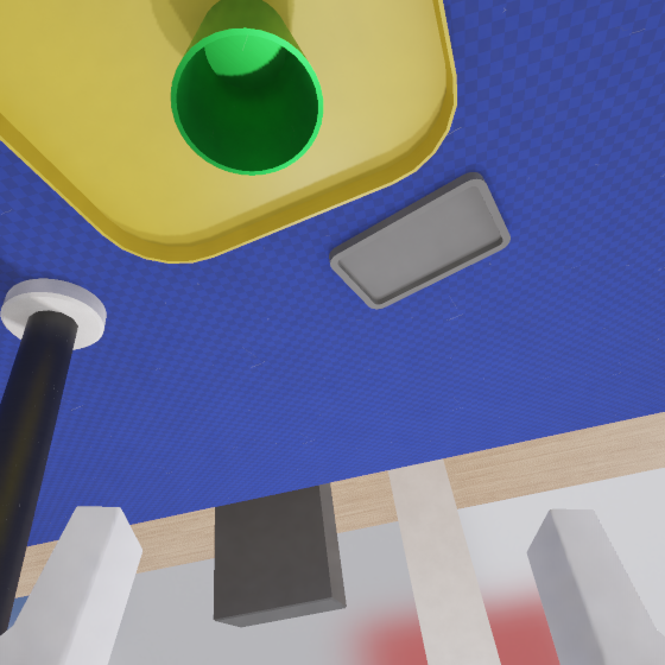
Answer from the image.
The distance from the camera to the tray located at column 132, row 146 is 0.364 metres.
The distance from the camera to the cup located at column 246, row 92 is 0.337 metres.
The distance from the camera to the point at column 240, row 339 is 0.570 metres.
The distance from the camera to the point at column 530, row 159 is 0.424 metres.
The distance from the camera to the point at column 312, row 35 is 0.320 metres.
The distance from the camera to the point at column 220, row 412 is 0.699 metres.
